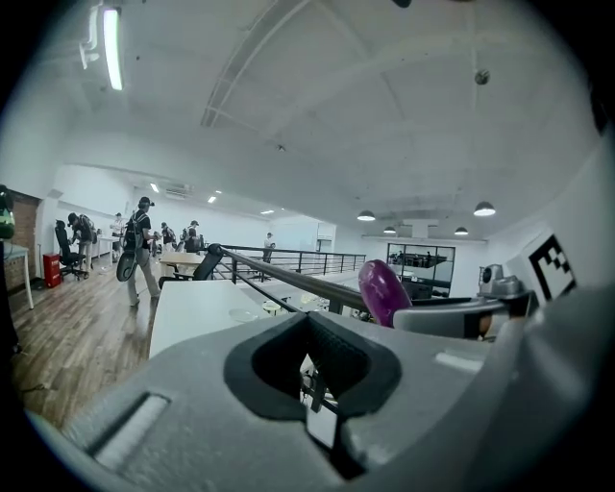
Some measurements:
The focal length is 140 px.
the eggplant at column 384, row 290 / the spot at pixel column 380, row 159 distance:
4.26 meters.
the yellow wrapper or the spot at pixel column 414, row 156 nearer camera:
Not visible.
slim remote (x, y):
Not visible.
